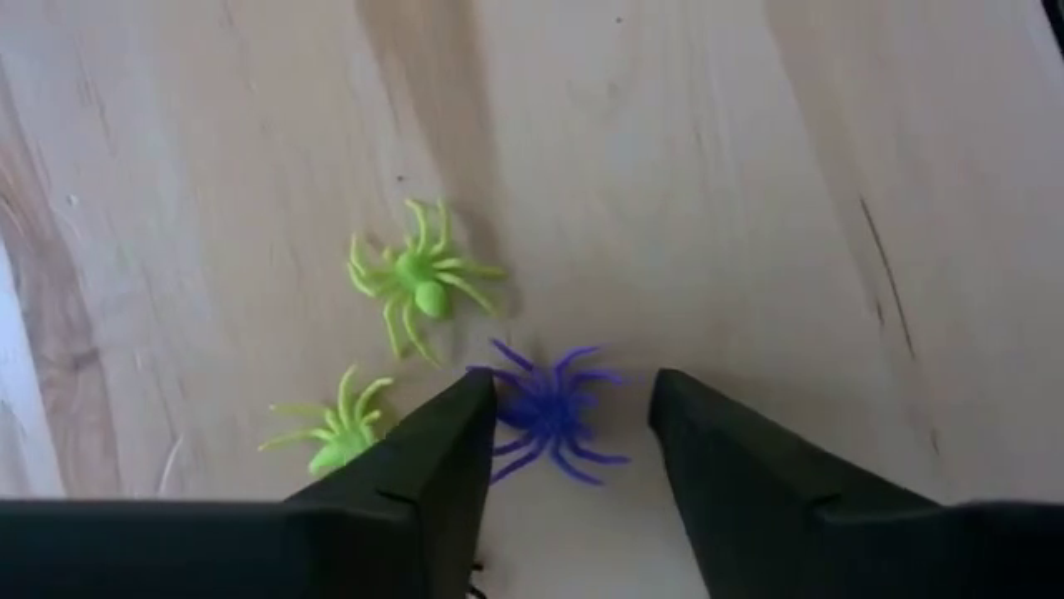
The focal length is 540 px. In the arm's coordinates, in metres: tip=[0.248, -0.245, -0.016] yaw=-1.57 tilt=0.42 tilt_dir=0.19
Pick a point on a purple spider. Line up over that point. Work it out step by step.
Purple spider: at (549, 408)
Where the gripper would land: (585, 398)
Gap right in the picture ~ -0.006 m
Gap up in the picture ~ -0.001 m
Picture right, in the arm's axes = (cos(yaw), sin(yaw)) = (cos(-1.57), sin(-1.57)) = (0.001, -1.000)
Picture up, in the arm's axes = (-sin(yaw), cos(yaw)) = (1.000, 0.001)
Move = gap right * picture right + gap up * picture up = -0.006 * (0.001, -1.000) + (-0.001) * (1.000, 0.001) = (-0.001, 0.006) m
Target = tip + move = (0.248, -0.245) + (-0.001, 0.006) = (0.247, -0.239) m
Distance to move = sqrt((-0.001)**2 + 0.006**2) = 0.006 m
Already lined up (within 0.02 m)? 0.006 < 0.02, so yes
